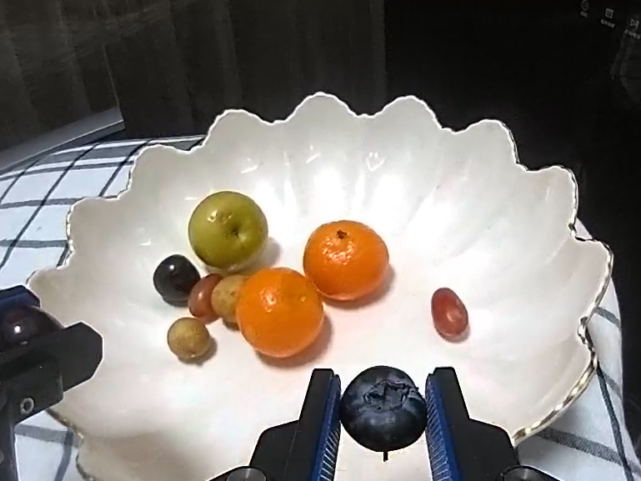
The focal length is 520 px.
Q: Which one is more in the foreground, the bowl or the blueberry? Format: JSON
A: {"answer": "blueberry"}
Q: Does the blueberry measure wider than 1.2 in across? Format: JSON
A: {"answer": false}
